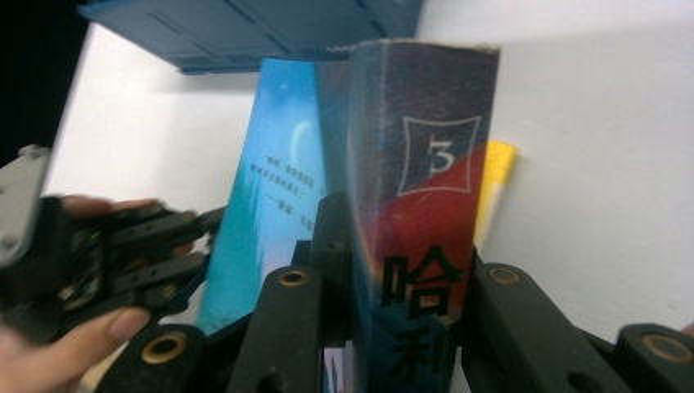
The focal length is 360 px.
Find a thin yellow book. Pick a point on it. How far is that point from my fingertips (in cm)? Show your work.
Where the fingertips would meet: at (374, 218), depth: about 11.2 cm
Thin yellow book: at (495, 179), depth: about 17.4 cm
Ahead = object depth - fingertip depth = 17.4 - 11.2 = 6.2 cm
Right of the fingertips: about 6.4 cm
Down from the fingertips: about -1.5 cm
Distance = sqrt(ahead^2 + right^2 + down^2) = sqrt(6.2^2 + 6.4^2 + (-1.5)^2) = 9.0 cm
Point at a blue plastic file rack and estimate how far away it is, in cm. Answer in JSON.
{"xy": [246, 25], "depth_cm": 23.1}
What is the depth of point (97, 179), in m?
0.412
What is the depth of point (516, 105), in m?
0.190
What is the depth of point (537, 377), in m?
0.049
